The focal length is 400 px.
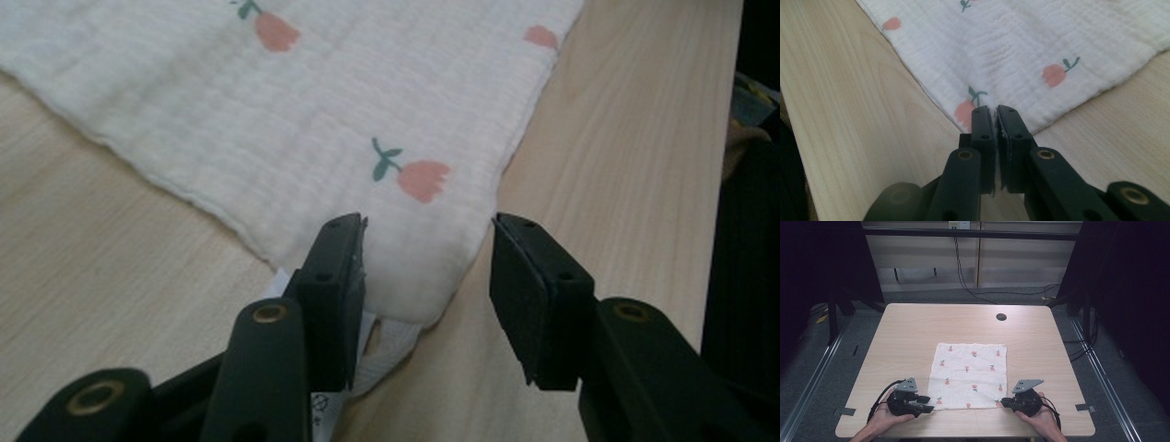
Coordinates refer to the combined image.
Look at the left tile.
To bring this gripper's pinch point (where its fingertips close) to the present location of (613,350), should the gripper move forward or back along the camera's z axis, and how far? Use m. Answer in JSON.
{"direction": "back", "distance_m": 0.053}

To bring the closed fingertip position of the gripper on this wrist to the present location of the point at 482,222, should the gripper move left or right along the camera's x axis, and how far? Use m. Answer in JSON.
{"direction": "right", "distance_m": 0.021}

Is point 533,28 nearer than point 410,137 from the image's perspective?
No

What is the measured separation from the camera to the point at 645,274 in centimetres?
13.8

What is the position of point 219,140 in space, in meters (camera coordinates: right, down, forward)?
(-0.053, -0.025, 0.124)

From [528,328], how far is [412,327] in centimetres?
4.2

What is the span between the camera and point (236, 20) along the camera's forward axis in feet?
0.482

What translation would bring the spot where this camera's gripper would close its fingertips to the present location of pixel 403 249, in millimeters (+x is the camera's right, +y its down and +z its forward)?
(-5, 1, 8)

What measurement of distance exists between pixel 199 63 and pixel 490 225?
0.369ft

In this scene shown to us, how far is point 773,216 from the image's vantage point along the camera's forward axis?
23.0 cm

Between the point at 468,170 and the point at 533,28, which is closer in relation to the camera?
the point at 468,170

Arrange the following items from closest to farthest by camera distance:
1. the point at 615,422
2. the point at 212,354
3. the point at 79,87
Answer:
the point at 615,422, the point at 212,354, the point at 79,87

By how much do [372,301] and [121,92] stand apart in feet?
0.333

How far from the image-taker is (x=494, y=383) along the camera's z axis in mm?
111

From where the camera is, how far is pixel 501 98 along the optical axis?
0.518 feet

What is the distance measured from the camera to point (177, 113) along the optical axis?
0.125 m

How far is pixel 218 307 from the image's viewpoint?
10.4 centimetres

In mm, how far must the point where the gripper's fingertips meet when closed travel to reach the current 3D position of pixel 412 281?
11

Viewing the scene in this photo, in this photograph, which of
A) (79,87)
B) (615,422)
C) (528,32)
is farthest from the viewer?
(528,32)

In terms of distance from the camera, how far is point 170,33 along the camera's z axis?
138 mm

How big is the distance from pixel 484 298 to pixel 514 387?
0.026 meters

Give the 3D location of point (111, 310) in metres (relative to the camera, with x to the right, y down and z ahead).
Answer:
(-0.069, 0.022, 0.098)

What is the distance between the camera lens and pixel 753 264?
0.210 metres

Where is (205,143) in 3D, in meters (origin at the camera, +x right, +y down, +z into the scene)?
(-0.057, -0.024, 0.123)

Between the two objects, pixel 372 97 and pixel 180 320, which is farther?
pixel 372 97

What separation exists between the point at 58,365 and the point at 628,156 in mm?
195

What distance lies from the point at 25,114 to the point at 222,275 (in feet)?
0.249
